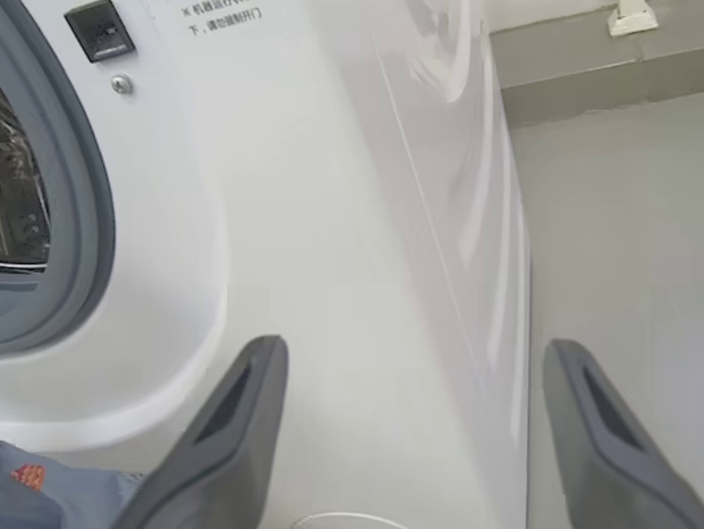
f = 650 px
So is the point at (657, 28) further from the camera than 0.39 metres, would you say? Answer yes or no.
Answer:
Yes.
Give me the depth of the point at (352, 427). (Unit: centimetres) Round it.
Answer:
36 centimetres.
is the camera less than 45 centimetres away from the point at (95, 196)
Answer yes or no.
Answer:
Yes.
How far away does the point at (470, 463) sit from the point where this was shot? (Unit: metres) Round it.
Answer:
0.36 metres.
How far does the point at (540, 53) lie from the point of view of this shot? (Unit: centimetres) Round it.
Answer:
85 centimetres.
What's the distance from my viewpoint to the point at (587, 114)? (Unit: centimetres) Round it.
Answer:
82 centimetres.
